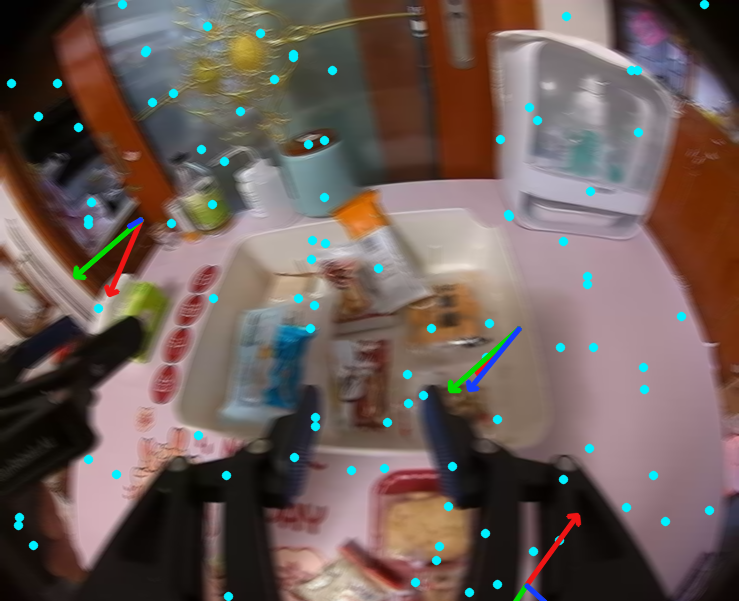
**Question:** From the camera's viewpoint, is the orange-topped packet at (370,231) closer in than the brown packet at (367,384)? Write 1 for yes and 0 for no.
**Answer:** 0

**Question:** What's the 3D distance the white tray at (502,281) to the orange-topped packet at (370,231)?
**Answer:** Approximately 143 millimeters.

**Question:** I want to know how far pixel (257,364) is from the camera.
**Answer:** Approximately 237 millimeters.

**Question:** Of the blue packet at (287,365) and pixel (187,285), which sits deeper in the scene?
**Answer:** Pixel (187,285).

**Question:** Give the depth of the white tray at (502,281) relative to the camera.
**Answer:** Approximately 255 millimeters.

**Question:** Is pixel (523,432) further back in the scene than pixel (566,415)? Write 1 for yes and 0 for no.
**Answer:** 0

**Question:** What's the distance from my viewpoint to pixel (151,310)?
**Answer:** Approximately 385 millimeters.

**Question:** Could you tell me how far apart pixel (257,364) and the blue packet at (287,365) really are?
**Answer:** Approximately 32 millimeters.

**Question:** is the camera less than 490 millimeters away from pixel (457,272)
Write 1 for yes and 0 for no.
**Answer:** 1

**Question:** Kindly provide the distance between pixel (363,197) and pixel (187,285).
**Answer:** Approximately 382 millimeters.

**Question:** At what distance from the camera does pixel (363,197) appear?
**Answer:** Approximately 280 millimeters.

